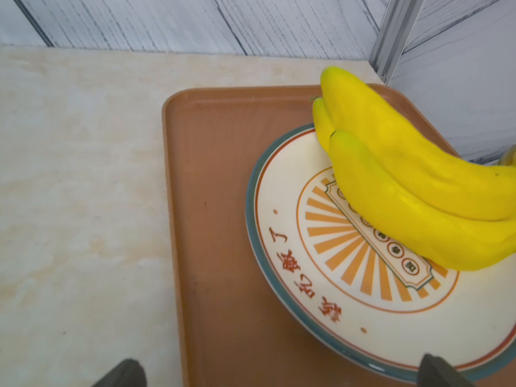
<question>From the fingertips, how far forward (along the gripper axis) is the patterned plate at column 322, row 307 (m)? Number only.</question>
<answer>0.049</answer>
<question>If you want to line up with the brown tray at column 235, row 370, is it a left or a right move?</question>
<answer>left</answer>
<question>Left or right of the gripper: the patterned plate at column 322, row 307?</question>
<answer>right</answer>
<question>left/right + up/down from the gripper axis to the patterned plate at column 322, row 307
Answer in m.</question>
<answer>0.019 right and 0.031 down</answer>
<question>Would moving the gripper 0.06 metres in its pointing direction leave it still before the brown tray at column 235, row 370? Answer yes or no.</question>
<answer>no</answer>
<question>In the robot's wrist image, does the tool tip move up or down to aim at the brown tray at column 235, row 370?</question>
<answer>down</answer>
